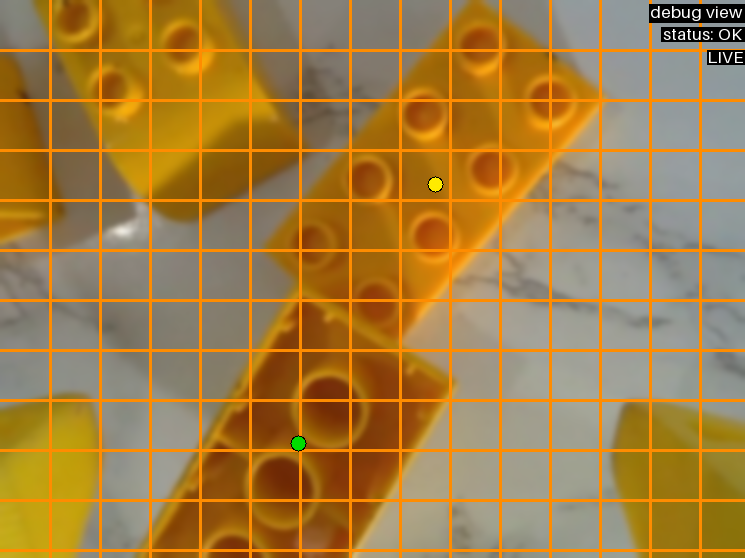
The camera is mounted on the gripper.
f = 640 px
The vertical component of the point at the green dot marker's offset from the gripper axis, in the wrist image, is 1.4 centimetres down.
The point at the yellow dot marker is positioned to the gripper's right.
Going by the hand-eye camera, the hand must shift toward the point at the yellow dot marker up.
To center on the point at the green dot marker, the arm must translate left.
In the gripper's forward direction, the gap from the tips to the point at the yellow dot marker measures 3.7 centimetres.
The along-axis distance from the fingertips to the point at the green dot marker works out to 1.1 centimetres.
